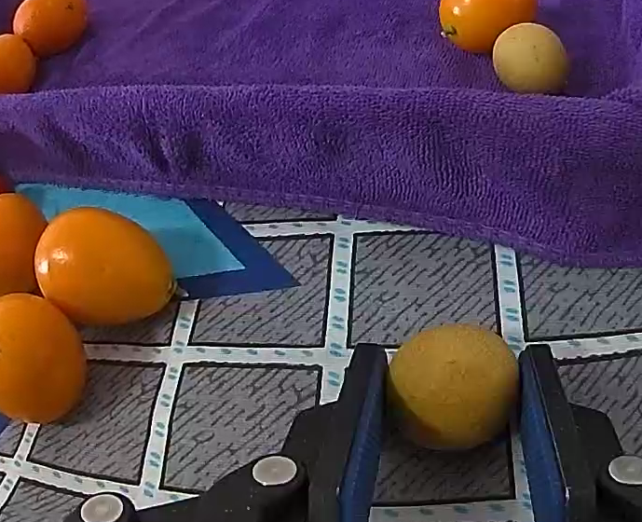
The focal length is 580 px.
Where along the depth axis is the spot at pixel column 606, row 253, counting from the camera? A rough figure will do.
13 cm.
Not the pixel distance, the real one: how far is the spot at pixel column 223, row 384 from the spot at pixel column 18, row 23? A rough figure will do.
22 cm.
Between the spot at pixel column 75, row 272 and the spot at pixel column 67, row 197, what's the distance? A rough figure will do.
6 cm.
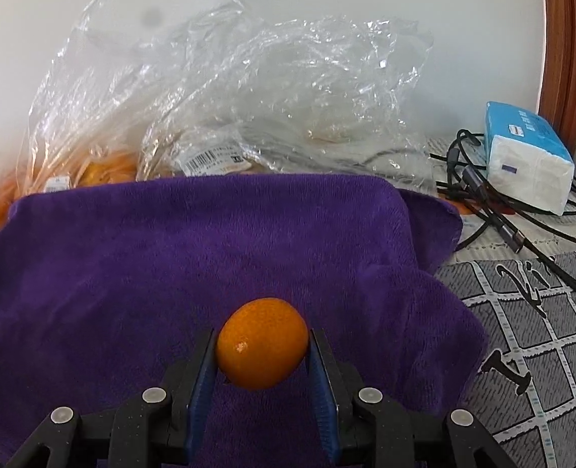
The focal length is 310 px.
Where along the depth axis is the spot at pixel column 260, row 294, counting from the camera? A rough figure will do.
17 cm.
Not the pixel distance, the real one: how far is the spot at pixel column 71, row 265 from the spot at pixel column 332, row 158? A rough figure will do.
23 cm.
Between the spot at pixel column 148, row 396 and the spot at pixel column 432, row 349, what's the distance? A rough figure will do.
10 cm.
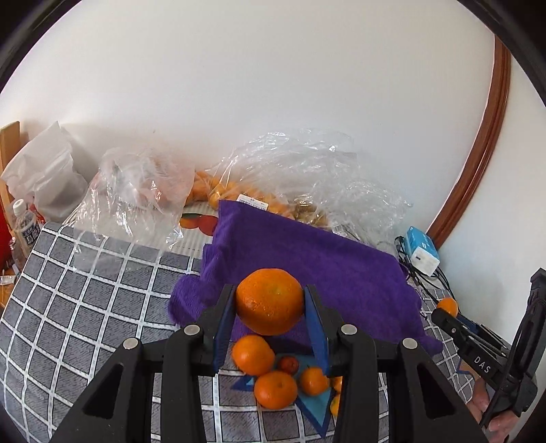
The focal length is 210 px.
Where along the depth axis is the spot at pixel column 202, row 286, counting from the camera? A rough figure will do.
19 cm.
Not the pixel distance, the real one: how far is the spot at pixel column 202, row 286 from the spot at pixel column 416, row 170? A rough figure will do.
58 cm.
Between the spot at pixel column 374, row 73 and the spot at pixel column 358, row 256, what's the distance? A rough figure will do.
40 cm.
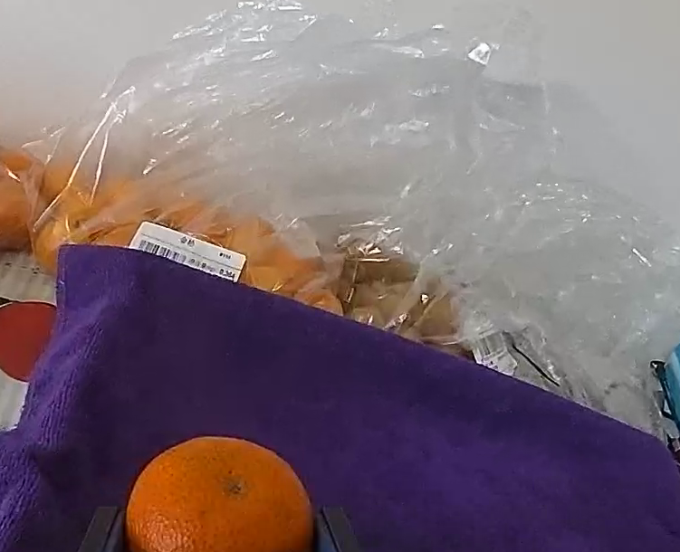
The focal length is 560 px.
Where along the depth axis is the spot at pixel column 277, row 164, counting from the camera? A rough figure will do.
31 cm.
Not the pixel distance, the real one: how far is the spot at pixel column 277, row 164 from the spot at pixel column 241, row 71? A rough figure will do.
6 cm.
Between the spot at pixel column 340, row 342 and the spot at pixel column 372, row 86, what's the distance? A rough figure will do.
15 cm.
